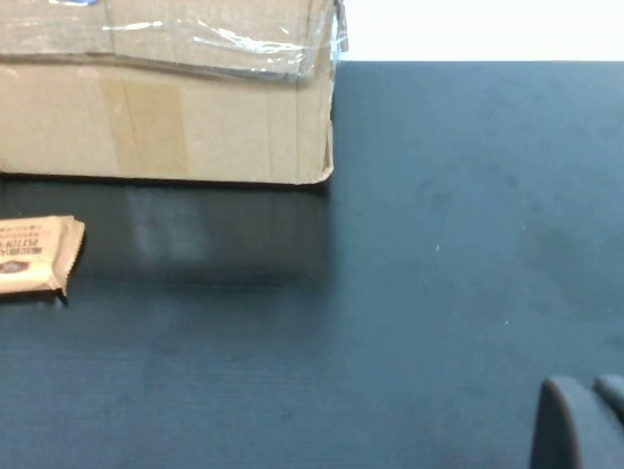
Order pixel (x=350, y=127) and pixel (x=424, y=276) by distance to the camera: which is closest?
pixel (x=424, y=276)
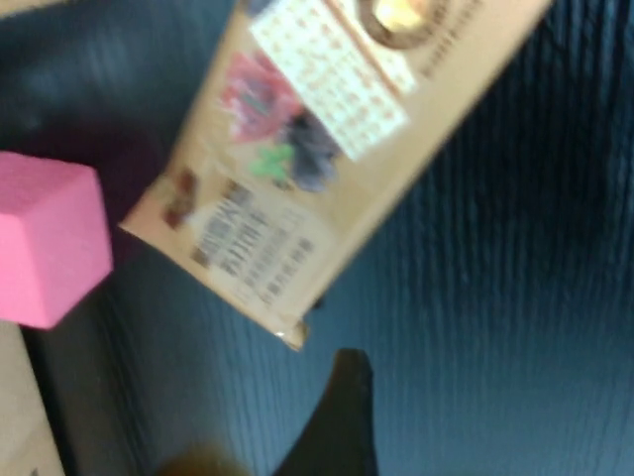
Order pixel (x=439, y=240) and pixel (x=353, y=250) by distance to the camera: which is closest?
pixel (x=353, y=250)
